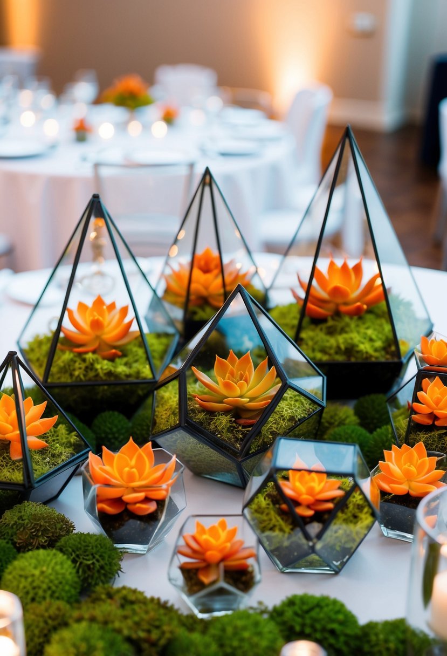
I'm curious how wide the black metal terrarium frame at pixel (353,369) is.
approximately 17.7 cm
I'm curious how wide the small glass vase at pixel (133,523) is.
approximately 10.4 cm
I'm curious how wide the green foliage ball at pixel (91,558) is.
approximately 6.0 cm
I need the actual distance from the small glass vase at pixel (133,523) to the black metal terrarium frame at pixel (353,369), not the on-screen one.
approximately 36.9 cm
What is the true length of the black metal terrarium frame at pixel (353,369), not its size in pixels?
approximately 31.2 cm
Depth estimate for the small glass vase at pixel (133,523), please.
approximately 107.2 cm
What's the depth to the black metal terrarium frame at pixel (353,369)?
approximately 131.7 cm
